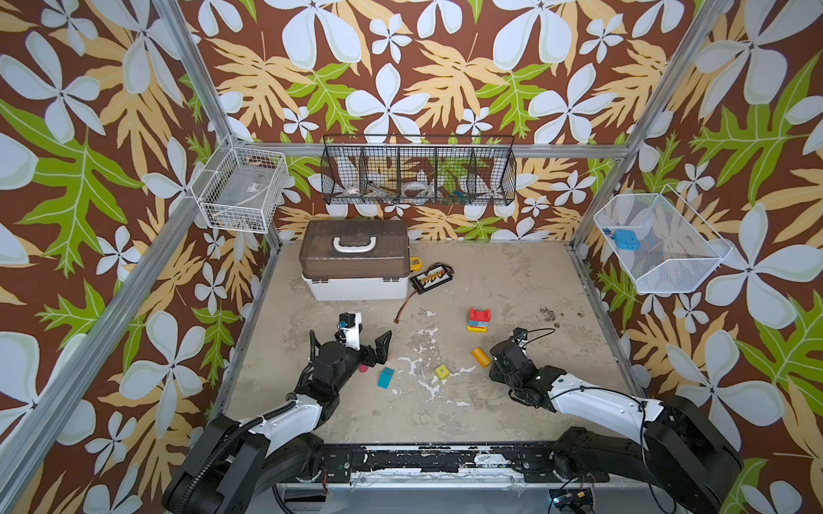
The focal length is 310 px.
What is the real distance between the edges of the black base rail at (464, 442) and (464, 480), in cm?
8.2
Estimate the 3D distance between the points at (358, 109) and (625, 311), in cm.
101.1
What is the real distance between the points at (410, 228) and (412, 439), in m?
0.74
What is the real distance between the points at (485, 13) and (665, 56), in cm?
47.3
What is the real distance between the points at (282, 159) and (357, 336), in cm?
57.0
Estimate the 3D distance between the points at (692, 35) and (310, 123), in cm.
96.6
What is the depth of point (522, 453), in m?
0.77
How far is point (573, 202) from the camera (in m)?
1.13
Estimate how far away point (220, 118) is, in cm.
86.5
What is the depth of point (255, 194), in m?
0.85
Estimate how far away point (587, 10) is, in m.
0.71
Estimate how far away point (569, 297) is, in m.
1.08
